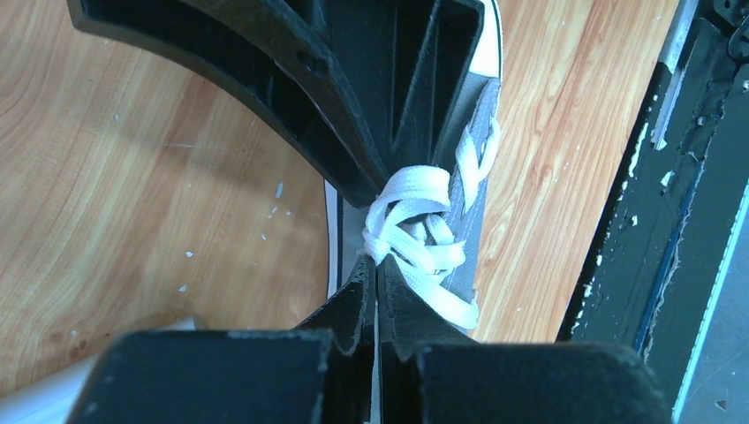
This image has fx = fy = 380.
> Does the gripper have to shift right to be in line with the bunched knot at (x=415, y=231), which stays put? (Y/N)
Y.
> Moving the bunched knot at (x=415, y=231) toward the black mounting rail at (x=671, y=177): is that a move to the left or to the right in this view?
Right.
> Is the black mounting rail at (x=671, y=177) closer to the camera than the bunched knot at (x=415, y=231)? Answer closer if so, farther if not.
Farther.
